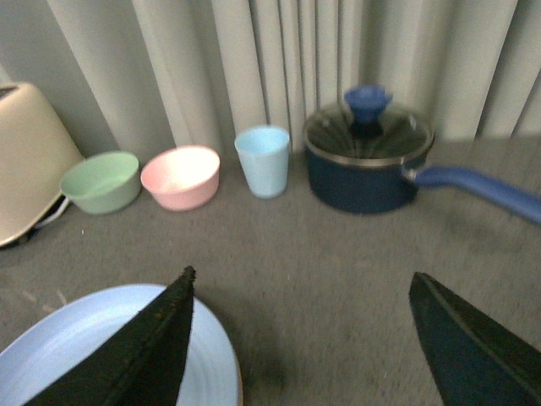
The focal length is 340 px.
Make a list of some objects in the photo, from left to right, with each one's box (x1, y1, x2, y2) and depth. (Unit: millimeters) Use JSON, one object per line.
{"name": "light blue plate", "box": [0, 284, 242, 406], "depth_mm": 320}
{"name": "beige toaster", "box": [0, 83, 83, 247], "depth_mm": 482}
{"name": "green bowl", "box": [60, 151, 141, 215], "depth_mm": 547}
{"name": "pink bowl", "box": [140, 145, 220, 211], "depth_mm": 537}
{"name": "blue cup", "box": [235, 125, 290, 199], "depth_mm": 502}

